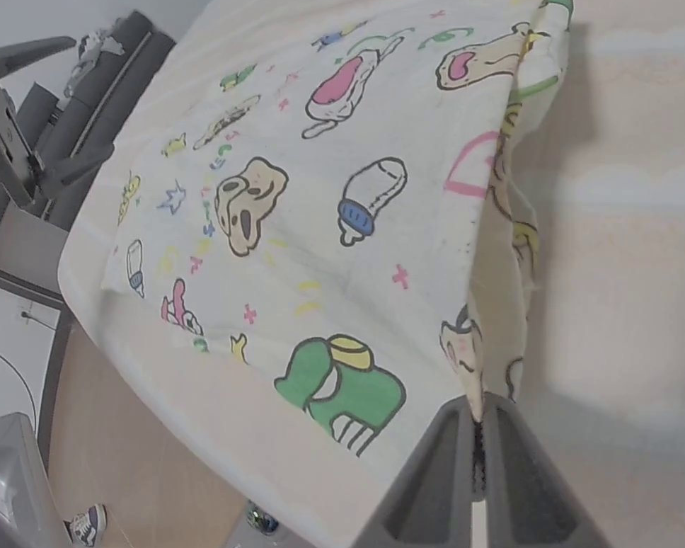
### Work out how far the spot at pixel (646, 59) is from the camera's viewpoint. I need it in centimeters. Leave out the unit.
9.5

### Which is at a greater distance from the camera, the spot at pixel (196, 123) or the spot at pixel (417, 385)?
spot at pixel (196, 123)

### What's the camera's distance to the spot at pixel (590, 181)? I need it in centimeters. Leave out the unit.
10.2

